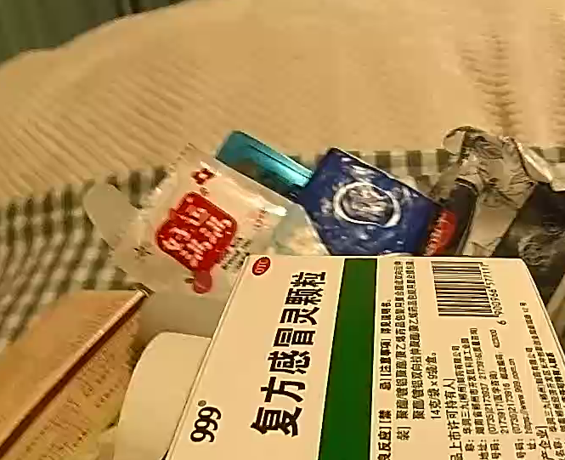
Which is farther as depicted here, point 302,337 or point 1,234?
point 1,234

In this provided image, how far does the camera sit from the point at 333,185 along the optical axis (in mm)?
218

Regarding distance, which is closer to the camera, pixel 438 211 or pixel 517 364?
pixel 517 364

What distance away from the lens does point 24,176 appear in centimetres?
39.9

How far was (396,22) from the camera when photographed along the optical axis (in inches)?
17.88

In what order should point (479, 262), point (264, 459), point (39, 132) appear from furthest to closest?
1. point (39, 132)
2. point (479, 262)
3. point (264, 459)

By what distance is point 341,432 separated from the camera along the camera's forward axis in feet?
0.272

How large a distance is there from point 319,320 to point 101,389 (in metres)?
0.112

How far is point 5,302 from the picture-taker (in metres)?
0.303

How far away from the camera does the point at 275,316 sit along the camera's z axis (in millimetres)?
113

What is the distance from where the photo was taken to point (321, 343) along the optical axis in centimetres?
10.4

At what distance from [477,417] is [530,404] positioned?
0.035 feet

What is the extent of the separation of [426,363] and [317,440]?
27mm

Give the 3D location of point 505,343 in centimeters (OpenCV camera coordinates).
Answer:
(4.5, 2.3, 9.7)

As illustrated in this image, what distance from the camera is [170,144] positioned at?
15.38 inches

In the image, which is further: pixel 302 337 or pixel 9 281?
pixel 9 281

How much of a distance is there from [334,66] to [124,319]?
11.90 inches

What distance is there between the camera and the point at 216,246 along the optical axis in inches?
7.82

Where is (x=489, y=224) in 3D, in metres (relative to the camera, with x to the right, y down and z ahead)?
(0.082, -0.003, 0.197)

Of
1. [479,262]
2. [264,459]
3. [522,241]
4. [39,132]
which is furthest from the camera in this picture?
[39,132]

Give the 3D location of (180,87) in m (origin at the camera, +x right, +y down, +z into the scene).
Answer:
(-0.089, -0.120, 0.427)

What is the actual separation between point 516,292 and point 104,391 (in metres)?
0.148

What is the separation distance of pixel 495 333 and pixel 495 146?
0.131 m
